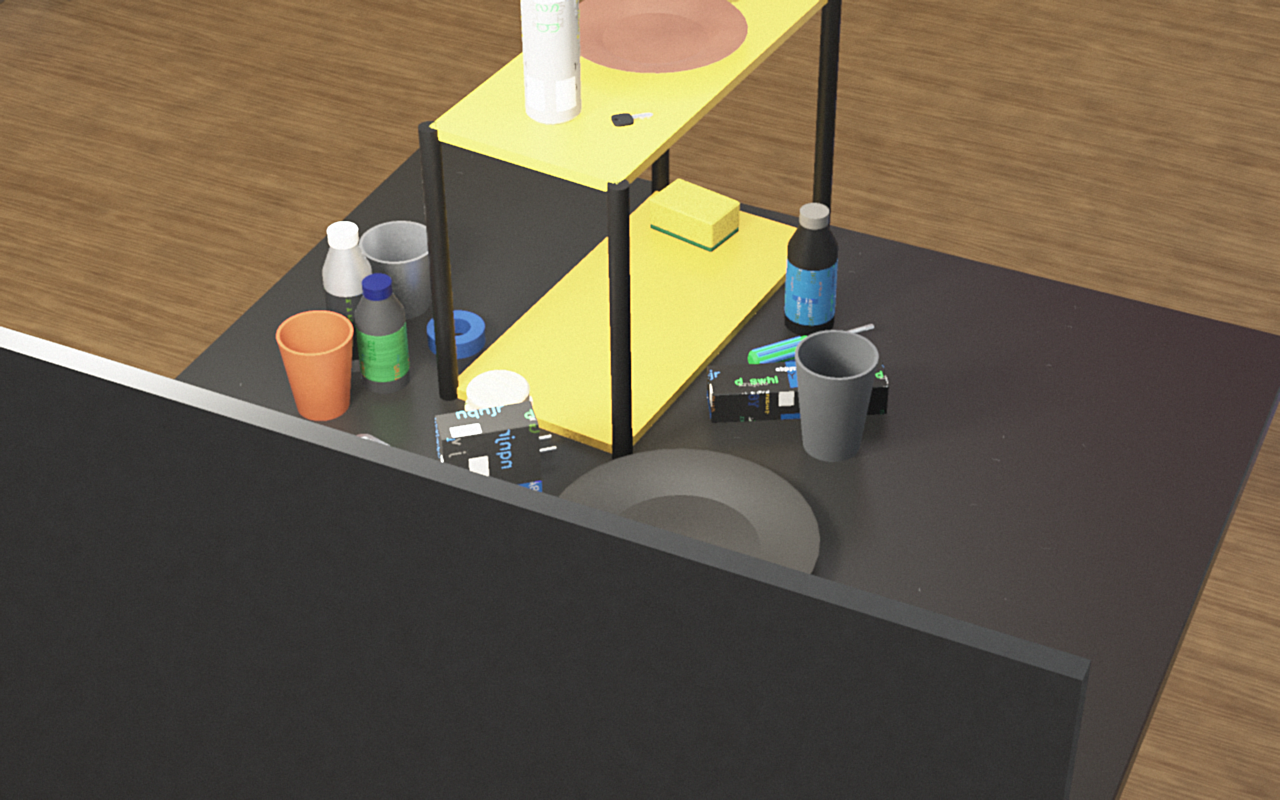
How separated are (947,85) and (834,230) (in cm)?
188.8

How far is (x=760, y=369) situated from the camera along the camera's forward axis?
224.1cm

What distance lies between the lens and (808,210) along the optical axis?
228.2 cm

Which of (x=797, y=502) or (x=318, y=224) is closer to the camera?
(x=797, y=502)

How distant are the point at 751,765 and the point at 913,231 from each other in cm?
244.1

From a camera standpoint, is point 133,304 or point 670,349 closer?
point 670,349

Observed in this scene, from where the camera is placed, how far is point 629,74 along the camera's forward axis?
2.152 metres

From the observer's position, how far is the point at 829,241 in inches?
90.13

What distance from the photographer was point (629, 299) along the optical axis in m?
2.065

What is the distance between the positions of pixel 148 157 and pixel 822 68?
6.890 ft

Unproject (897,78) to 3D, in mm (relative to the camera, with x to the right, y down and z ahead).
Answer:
(505, -631, 4333)

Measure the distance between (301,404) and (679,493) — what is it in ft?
1.315

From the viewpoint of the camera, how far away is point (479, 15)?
14.940 ft

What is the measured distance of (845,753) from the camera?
4.951ft

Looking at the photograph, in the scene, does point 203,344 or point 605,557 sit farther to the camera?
point 203,344

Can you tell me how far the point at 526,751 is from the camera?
166.3 cm

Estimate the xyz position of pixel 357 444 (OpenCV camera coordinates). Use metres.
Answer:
(-0.200, 0.032, 1.568)
